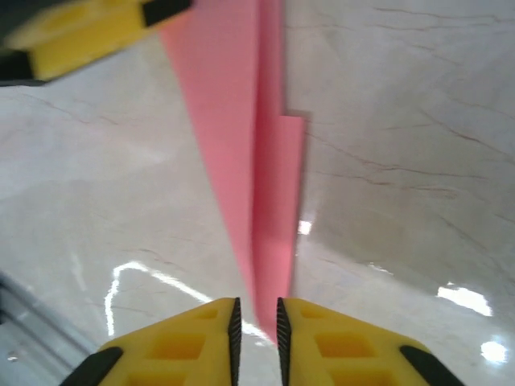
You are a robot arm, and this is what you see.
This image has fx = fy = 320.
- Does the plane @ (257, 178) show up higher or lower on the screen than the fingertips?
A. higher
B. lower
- A. higher
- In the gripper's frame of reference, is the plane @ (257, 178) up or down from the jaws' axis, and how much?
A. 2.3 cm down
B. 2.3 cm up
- B. 2.3 cm up
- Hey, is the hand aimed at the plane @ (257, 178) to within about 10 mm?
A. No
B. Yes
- A. No
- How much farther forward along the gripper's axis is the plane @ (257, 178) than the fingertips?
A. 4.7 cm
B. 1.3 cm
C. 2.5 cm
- A. 4.7 cm
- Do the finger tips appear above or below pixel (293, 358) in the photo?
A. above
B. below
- A. above
